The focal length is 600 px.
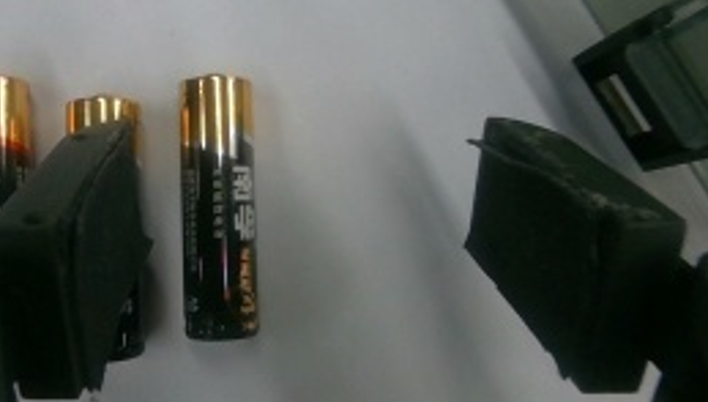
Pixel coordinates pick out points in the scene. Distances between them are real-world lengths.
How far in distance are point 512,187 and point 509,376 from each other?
53 millimetres

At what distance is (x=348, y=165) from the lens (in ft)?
0.402

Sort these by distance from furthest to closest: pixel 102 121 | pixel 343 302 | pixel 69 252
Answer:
pixel 343 302 → pixel 102 121 → pixel 69 252

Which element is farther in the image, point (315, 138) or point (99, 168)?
point (315, 138)

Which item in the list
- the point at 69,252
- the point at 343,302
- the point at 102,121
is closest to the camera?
the point at 69,252

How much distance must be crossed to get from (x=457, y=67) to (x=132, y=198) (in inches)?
2.83

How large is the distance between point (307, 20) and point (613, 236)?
2.99 inches

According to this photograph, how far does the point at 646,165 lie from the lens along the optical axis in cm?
12.3

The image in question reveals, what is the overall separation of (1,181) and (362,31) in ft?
0.252

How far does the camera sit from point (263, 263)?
0.391ft

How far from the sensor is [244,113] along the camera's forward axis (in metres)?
0.109

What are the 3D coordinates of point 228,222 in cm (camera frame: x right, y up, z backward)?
(-2.3, -0.4, -10.6)

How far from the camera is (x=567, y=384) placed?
12.7 centimetres

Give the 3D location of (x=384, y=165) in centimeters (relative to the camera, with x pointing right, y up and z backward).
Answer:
(0.6, 0.7, -12.4)

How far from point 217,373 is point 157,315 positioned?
0.054ft

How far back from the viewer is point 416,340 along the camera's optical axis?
12.3 cm

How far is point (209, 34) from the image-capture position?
0.119 metres

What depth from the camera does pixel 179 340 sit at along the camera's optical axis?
4.57 inches

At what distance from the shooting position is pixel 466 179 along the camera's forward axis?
12.6cm

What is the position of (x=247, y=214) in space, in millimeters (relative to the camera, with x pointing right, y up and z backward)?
(-20, -3, -108)

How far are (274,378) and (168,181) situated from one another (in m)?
0.045

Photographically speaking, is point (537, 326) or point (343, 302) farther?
point (343, 302)

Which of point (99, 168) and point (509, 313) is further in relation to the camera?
point (509, 313)
